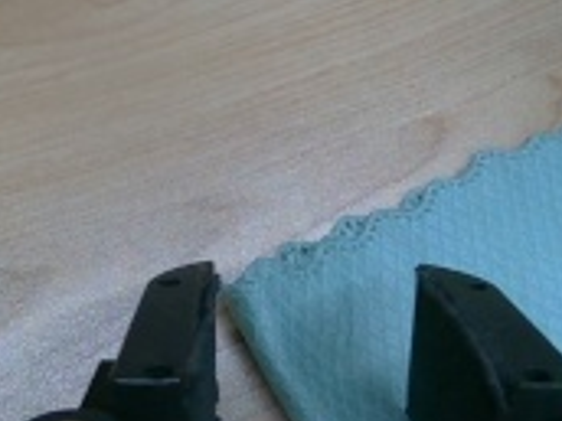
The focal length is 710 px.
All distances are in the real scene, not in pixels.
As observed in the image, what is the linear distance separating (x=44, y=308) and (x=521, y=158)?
0.10 metres

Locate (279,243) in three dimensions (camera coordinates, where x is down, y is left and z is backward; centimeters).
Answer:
(0.6, 0.0, -12.5)

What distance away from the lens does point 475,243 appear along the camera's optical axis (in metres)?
0.13

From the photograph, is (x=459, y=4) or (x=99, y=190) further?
(x=459, y=4)

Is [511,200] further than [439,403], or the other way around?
[511,200]

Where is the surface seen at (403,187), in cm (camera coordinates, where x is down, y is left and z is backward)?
(-0.4, -2.3, -13.7)

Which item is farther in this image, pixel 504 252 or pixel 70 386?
pixel 504 252

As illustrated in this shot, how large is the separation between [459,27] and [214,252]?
0.08m

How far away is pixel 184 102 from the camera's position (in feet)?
0.45

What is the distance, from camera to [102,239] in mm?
119

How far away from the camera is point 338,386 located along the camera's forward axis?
3.88 inches

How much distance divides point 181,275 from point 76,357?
0.03 metres

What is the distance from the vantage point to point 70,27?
0.14 metres

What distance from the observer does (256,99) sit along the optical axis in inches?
5.56

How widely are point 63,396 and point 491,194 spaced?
0.287 ft

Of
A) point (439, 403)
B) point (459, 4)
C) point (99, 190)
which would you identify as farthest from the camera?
point (459, 4)

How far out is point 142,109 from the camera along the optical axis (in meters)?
0.14

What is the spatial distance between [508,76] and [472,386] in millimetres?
99

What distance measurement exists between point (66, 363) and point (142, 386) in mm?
46

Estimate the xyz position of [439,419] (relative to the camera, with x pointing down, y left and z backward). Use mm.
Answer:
(26, -19, -85)

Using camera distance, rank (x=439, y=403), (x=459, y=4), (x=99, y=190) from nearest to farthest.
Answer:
(x=439, y=403) < (x=99, y=190) < (x=459, y=4)

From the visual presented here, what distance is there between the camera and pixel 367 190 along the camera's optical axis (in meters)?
0.14

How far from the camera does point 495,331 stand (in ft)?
0.26
